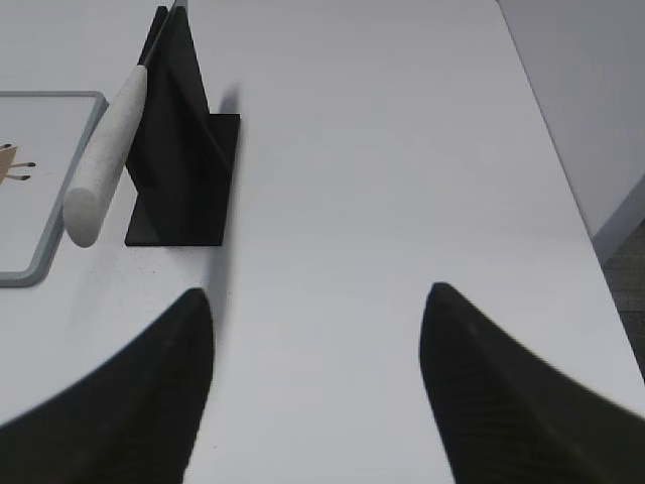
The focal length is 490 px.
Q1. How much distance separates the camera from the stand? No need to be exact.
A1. 0.38 metres

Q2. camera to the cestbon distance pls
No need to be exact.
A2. Not in this picture

